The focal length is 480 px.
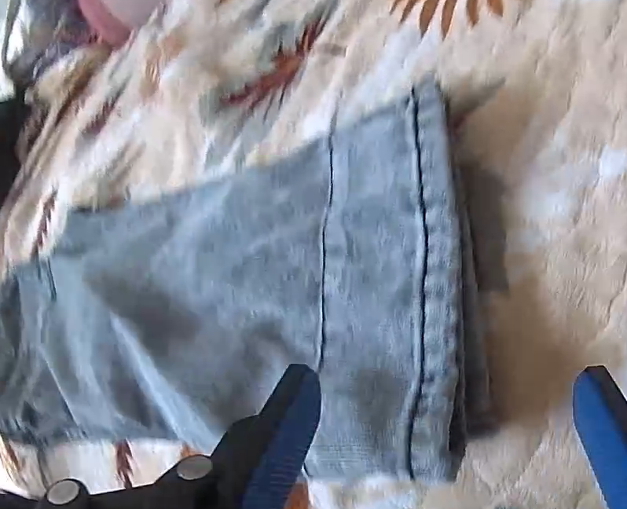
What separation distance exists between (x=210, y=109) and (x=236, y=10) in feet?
0.492

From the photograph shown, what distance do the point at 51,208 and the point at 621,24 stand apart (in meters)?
0.691

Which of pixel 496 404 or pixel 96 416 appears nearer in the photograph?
pixel 496 404

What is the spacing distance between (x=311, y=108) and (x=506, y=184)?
156 mm

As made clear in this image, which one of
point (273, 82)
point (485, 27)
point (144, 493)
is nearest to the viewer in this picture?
point (144, 493)

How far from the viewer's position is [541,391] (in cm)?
15.8

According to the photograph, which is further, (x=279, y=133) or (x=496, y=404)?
(x=279, y=133)

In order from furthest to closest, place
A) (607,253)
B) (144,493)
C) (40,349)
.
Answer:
(40,349)
(607,253)
(144,493)

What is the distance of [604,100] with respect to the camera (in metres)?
0.176

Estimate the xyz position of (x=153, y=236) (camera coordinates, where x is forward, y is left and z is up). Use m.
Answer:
(0.347, 0.121, 0.012)

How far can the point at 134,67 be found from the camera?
2.038ft

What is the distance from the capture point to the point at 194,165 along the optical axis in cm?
38.3

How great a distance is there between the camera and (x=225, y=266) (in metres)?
0.275

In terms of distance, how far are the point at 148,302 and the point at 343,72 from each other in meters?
0.200

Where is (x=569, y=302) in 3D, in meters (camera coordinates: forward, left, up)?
(0.160, -0.094, -0.018)

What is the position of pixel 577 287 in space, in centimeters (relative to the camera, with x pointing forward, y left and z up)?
(15.9, -9.7, -1.3)

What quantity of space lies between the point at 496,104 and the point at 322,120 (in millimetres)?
115

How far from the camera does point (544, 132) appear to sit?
0.190 m

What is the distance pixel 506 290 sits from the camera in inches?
6.97

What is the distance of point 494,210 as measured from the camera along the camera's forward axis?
0.192 meters

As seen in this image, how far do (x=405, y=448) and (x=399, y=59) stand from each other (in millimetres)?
221

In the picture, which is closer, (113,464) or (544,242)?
(544,242)

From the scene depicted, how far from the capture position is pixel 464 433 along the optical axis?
0.522 ft
